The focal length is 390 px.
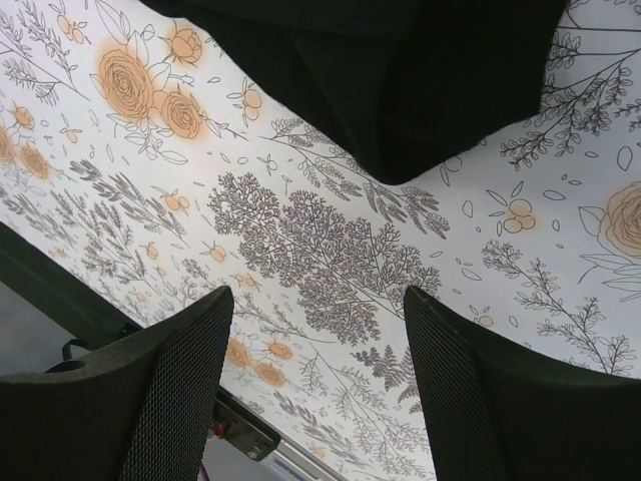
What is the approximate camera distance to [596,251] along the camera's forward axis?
0.575 feet

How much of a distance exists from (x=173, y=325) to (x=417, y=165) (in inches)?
4.84

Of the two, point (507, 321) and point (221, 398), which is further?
point (221, 398)

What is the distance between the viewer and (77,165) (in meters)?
0.294

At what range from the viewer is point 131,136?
0.255m

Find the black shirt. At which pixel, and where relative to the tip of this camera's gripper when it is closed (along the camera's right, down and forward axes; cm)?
[401,80], offset (3.4, -8.6, 0.9)

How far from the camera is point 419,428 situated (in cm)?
29.5

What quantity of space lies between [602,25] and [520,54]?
0.087 feet

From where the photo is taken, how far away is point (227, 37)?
0.185 meters

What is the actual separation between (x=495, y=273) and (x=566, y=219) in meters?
0.043

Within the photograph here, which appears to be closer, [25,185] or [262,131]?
[262,131]

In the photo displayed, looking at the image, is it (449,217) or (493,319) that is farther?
(493,319)

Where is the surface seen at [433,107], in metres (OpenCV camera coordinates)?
(0.045, -0.056, 0.159)

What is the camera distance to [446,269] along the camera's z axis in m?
0.212

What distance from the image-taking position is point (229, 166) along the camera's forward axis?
0.235m

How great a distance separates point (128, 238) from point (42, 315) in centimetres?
26.2

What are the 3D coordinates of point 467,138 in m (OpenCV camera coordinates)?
(0.060, -0.044, 0.161)

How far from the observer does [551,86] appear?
0.492ft
